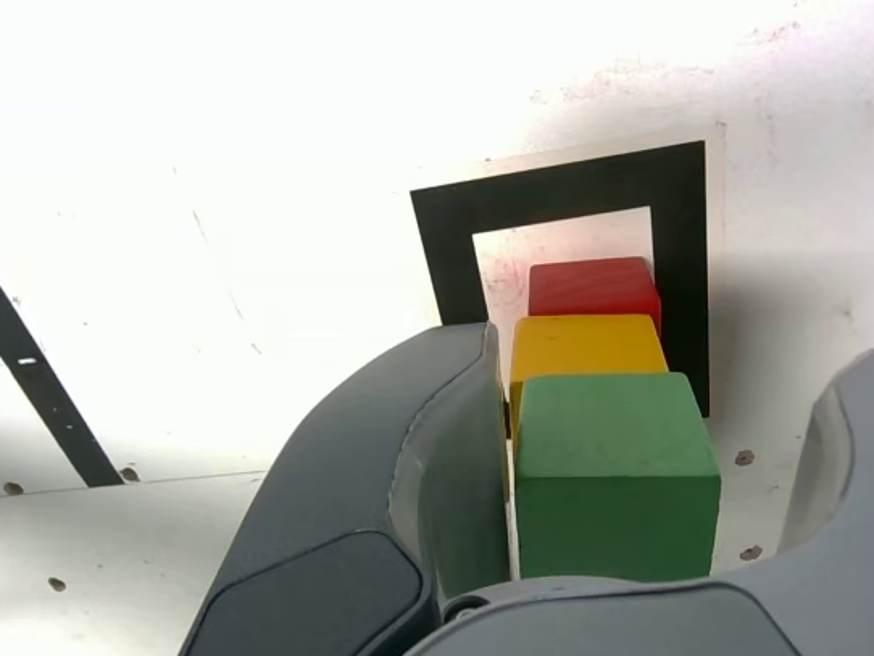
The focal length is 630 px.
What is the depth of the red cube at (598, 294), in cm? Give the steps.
True span ≈ 4.1 cm
Edges: (528, 291), (659, 297)
Apparent span = √((659 - 528)² + (297 - 291)²) = 131 px
Depth = focal length × true span / apparent span = 630 × 4.1 / 131 = 19.7 cm
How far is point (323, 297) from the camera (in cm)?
23.7
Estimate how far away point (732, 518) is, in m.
0.277
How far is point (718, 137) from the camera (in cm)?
19.8
